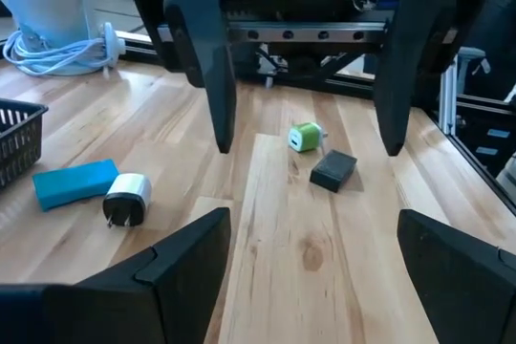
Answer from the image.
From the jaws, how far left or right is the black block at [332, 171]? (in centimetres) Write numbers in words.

Four centimetres to the right

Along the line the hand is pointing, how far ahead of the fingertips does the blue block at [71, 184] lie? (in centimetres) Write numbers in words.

Fifteen centimetres

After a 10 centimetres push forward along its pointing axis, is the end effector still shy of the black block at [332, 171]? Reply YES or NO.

YES

